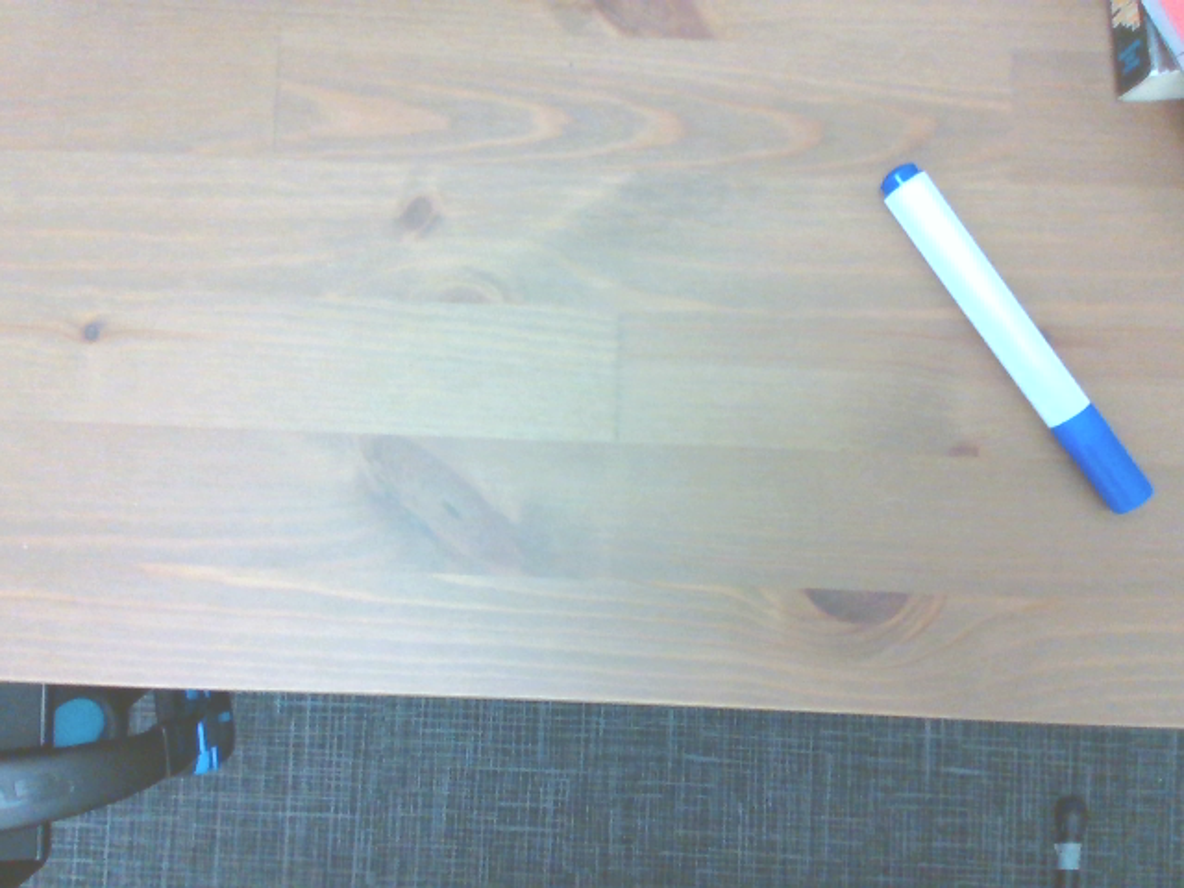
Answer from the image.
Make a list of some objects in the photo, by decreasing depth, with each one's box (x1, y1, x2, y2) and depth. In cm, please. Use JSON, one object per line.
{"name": "book", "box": [1110, 0, 1184, 102], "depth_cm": 35.9}
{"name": "blue and white marker", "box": [881, 163, 1153, 514], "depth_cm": 35.8}

